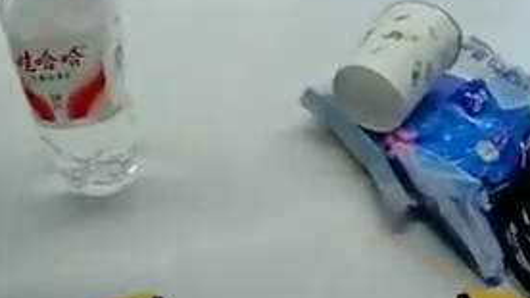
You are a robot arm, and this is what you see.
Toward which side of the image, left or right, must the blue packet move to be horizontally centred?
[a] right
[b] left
[b]

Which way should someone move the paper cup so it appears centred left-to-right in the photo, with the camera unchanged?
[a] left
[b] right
[a]

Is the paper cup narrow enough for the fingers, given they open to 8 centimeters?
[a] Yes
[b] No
[a]

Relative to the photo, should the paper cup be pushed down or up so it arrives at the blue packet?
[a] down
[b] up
[a]

